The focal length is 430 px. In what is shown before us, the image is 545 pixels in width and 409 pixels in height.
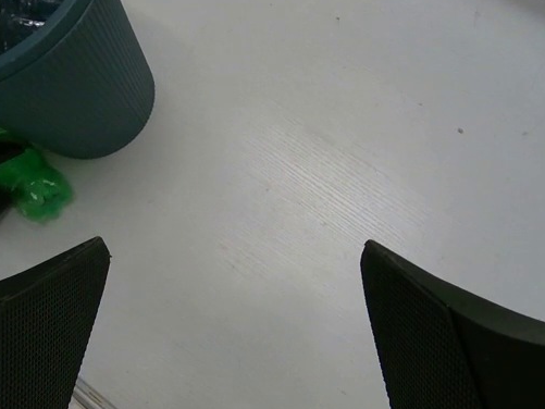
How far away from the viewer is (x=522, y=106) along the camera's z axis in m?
0.514

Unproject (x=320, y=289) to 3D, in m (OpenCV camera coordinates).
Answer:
(0.052, 0.094, 0.473)

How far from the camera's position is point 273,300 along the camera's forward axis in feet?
1.549

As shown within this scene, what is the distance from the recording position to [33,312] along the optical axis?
0.320 feet

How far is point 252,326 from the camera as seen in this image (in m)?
0.467

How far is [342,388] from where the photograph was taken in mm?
452

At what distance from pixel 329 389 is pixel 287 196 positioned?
0.701 feet

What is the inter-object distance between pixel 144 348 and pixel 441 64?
1.586 feet

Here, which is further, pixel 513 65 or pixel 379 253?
pixel 513 65

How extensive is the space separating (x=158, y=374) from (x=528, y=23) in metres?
0.607

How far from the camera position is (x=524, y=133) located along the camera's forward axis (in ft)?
1.665

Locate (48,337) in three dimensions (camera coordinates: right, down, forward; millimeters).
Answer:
(-57, 34, 105)

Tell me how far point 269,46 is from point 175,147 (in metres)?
0.175

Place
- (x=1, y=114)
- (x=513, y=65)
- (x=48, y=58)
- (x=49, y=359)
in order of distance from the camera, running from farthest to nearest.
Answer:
(x=513, y=65) → (x=1, y=114) → (x=48, y=58) → (x=49, y=359)

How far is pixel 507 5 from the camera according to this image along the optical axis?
54.2 centimetres

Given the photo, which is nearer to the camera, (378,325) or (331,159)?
(378,325)

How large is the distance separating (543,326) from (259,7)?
21.57 inches

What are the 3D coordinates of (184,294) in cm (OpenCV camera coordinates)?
(-9.9, 10.1, 47.6)

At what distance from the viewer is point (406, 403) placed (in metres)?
0.110

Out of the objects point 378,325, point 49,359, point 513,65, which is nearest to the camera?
point 49,359

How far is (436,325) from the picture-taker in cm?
9.2

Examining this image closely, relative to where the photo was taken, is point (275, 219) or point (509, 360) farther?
point (275, 219)

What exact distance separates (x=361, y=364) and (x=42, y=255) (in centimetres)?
38.3
